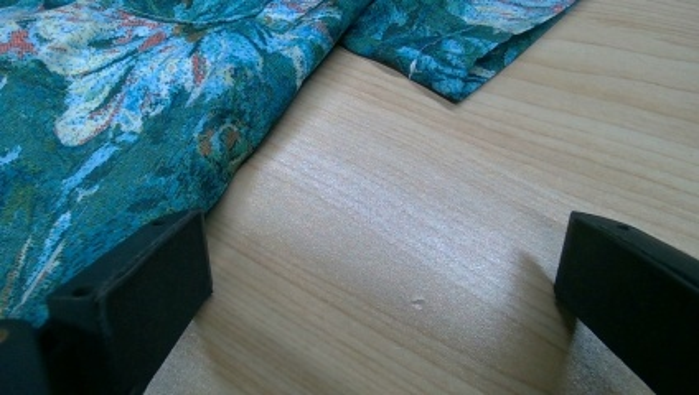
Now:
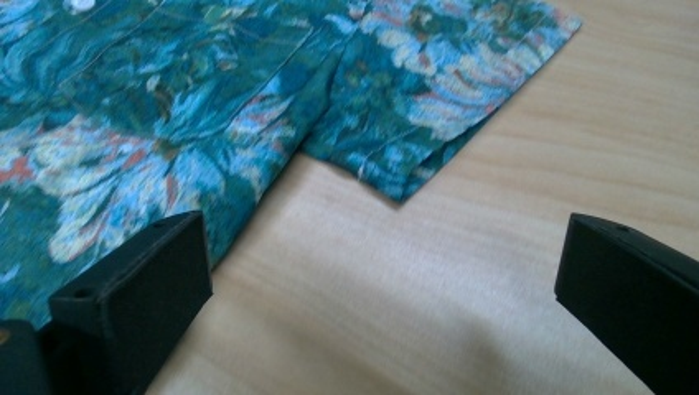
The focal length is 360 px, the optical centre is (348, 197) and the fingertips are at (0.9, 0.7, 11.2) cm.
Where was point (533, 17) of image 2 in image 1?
out of view
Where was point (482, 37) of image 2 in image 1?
out of view
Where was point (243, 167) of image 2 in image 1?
[282, 47]
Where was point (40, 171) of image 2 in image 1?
[43, 46]
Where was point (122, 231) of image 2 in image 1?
[140, 114]
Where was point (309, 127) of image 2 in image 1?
[354, 15]
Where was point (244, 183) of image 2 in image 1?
[286, 61]
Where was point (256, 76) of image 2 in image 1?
out of view
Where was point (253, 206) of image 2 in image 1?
[292, 92]
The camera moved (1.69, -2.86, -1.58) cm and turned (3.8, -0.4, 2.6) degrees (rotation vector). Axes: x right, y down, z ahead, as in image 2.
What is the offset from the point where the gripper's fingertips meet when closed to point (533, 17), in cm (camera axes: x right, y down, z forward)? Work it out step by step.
In image 1: out of view, so can't triangulate
Depth by eye ≈ 19.5 cm
Right of the camera ≈ 10.1 cm
Down from the camera ≈ -9.9 cm
From the fingertips = (right, down, depth) - fingertips = (10.1, -9.9, 19.5) - (0.9, 0.7, 11.2) = (9.2, -10.6, 8.3) cm
Between the fingers? no
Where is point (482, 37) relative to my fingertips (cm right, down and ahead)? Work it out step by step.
In image 1: out of view, so can't triangulate
Depth by eye ≈ 19.2 cm
Right of the camera = (x - centre x) * depth / focal length = (482 - 348) * 19.2 / 360 = 7.1 cm
Down from the camera = (y - centre y) * depth / focal length = (37 - 197) * 19.2 / 360 = -8.5 cm
From the fingertips = (right, down, depth) - fingertips = (7.1, -8.5, 19.2) - (0.9, 0.7, 11.2) = (6.2, -9.2, 8.0) cm
Between the fingers? no
